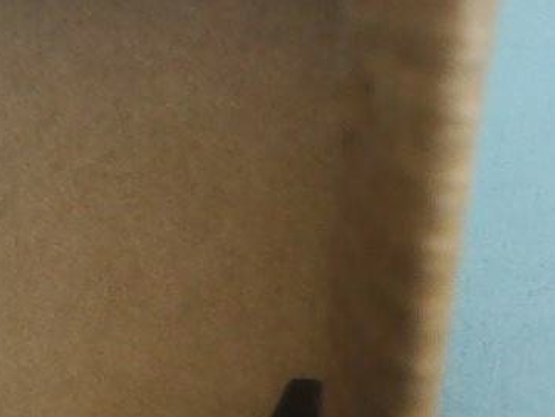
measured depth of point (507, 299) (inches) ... 16.0
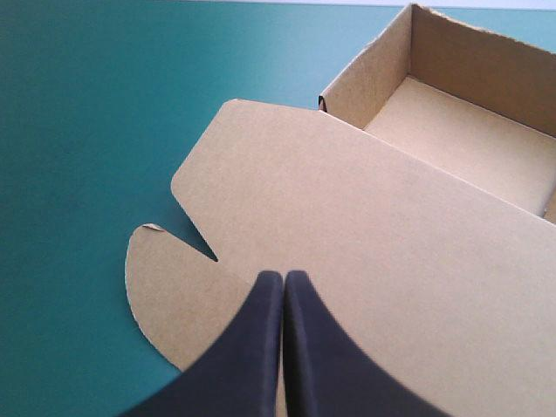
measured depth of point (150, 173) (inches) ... 20.3
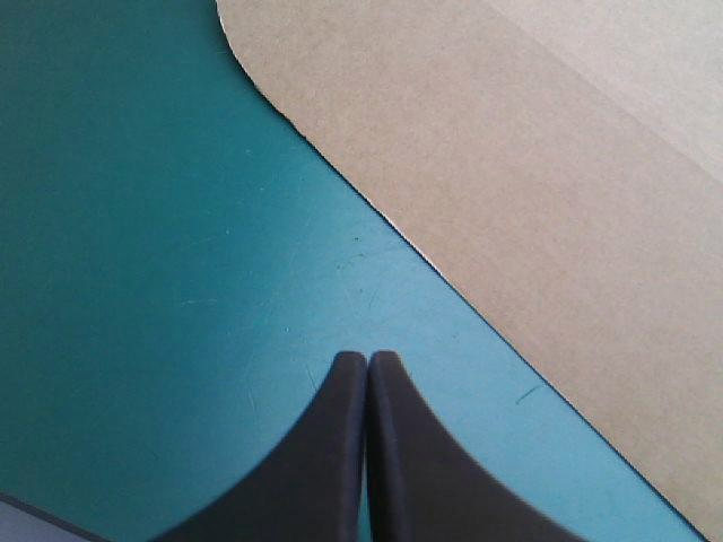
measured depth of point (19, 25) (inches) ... 11.5
